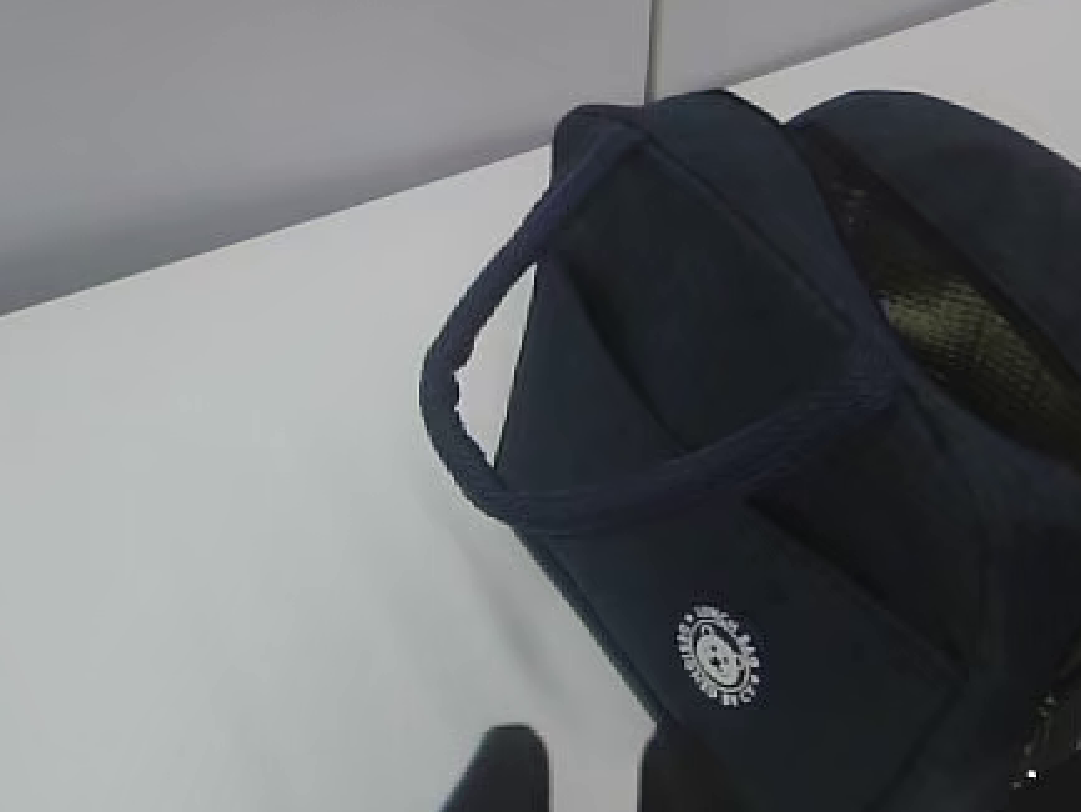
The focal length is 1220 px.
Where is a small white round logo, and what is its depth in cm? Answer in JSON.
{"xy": [715, 648], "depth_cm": 36.3}
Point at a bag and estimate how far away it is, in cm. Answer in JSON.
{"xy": [837, 356], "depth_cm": 29.1}
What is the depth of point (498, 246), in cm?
61.5
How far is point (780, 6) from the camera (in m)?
0.741
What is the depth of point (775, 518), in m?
0.325
